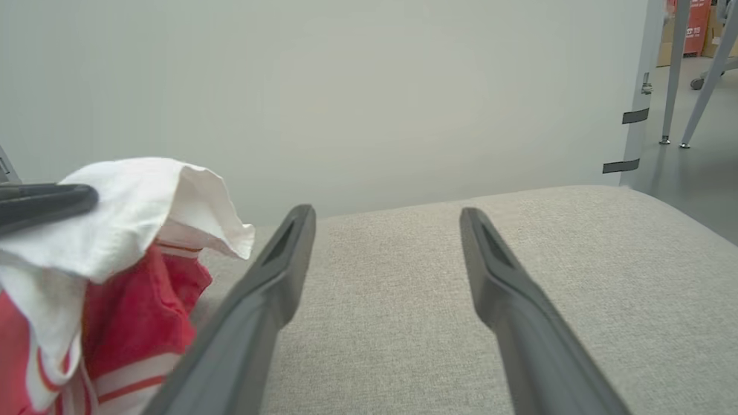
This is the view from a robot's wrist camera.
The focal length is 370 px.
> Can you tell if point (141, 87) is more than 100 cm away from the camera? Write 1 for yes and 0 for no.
0
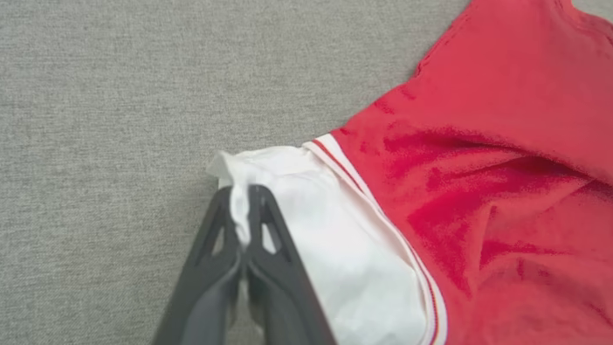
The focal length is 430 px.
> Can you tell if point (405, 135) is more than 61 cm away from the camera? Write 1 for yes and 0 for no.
0
